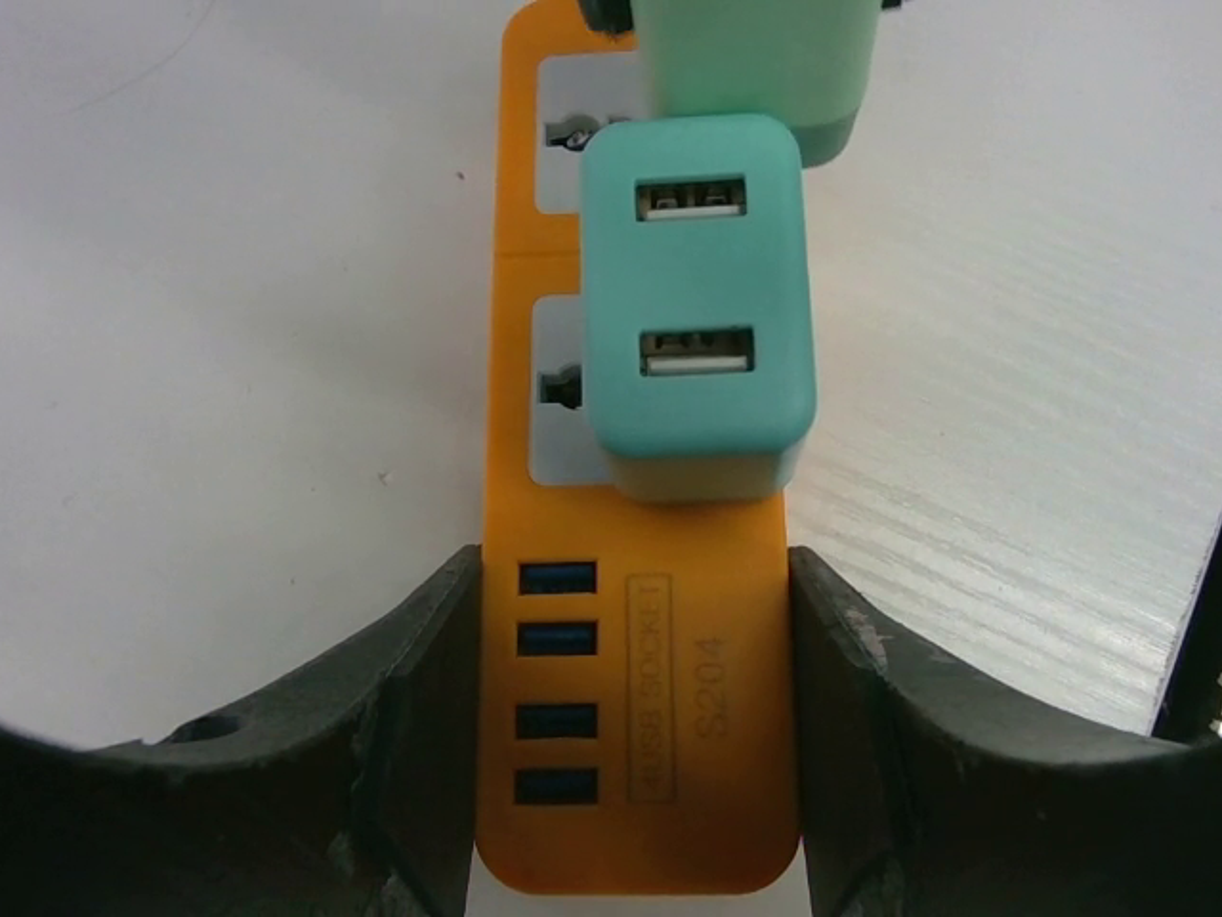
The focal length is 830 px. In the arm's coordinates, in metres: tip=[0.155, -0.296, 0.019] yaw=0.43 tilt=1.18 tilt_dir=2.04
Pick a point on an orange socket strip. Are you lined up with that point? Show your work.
Orange socket strip: at (648, 810)
Where the gripper would land if lowered vertically: (641, 564)
Offset right in the image ~ 0.003 m
Offset up in the image ~ -0.039 m
Image right, in the arm's axes = (cos(yaw), sin(yaw)) = (cos(0.43), sin(0.43)) = (0.909, 0.417)
Image up, in the arm's axes = (-sin(yaw), cos(yaw)) = (-0.417, 0.909)
Move = offset right * image right + offset up * image up = 0.003 * (0.909, 0.417) + (-0.039) * (-0.417, 0.909) = (0.019, -0.034) m
New position = tip + move = (0.155, -0.296) + (0.019, -0.034) = (0.174, -0.330) m
Length of the move = sqrt(0.019**2 + (-0.034)**2) = 0.039 m
Lined up (within 0.02 m)? 0.039 >= 0.02, so no
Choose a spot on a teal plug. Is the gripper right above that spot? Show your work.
Teal plug: at (697, 325)
Where the gripper would land if lowered vertically: (641, 564)
Offset right in the image ~ 0.012 m
Offset up in the image ~ 0.014 m
Image right, in the arm's axes = (cos(yaw), sin(yaw)) = (cos(0.43), sin(0.43)) = (0.909, 0.417)
Image up, in the arm's axes = (-sin(yaw), cos(yaw)) = (-0.417, 0.909)
Move = offset right * image right + offset up * image up = 0.012 * (0.909, 0.417) + 0.014 * (-0.417, 0.909) = (0.005, 0.018) m
New position = tip + move = (0.155, -0.296) + (0.005, 0.018) = (0.160, -0.278) m
Length of the move = sqrt(0.005**2 + 0.018**2) = 0.019 m
Lined up (within 0.02 m)? 0.019 < 0.02, so yes
